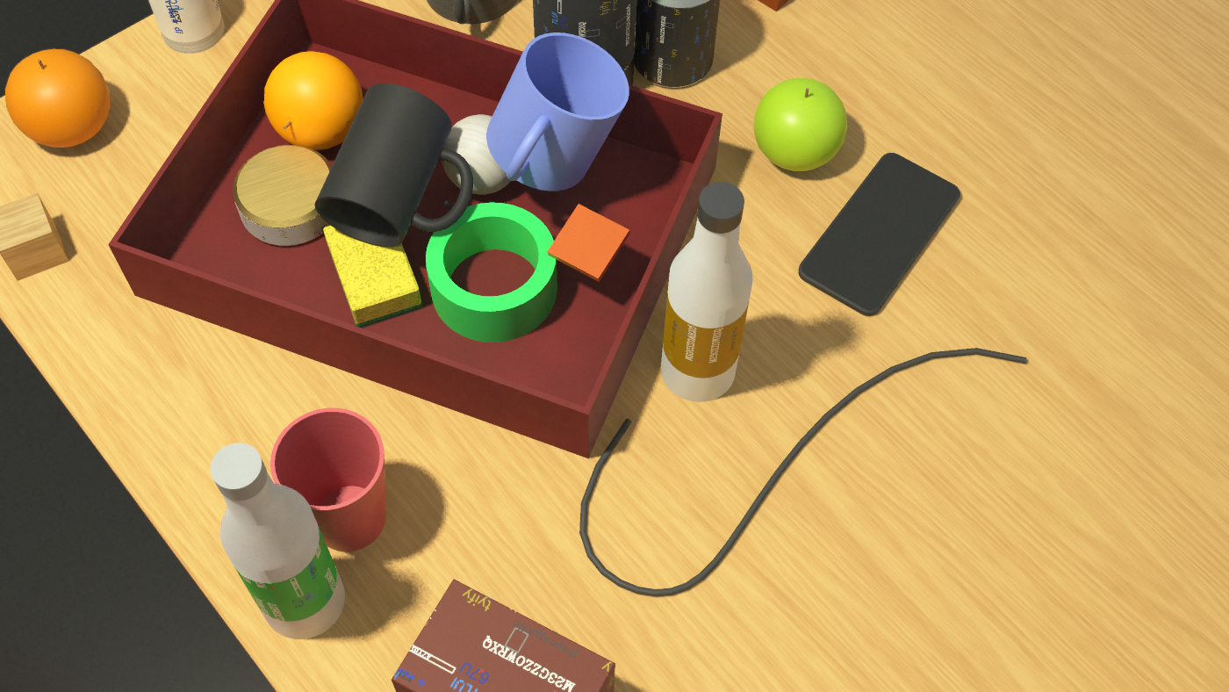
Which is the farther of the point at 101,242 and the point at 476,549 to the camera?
the point at 101,242

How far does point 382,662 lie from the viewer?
1.016 metres

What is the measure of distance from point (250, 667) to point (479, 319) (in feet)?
2.676

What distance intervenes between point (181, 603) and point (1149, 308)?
1201mm

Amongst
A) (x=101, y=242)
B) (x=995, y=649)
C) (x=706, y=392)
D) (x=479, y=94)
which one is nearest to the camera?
(x=995, y=649)

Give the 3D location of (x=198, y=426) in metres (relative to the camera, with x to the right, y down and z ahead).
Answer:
(-0.324, 0.063, 1.107)

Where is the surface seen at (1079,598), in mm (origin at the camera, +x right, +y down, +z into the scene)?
(343, 186, 1049)

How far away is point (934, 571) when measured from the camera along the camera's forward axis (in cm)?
105.8

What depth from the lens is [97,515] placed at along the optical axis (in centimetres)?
182.7

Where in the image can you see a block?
(29, 238)

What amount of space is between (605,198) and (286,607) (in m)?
0.450

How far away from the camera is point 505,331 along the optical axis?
3.717 ft

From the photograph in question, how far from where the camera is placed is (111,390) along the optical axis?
3.679 feet

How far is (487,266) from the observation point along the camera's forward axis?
1.181 metres

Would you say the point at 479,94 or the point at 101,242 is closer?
the point at 101,242

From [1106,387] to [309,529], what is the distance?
63.7 cm

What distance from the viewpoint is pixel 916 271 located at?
118.9 cm

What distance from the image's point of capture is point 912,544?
1068 mm
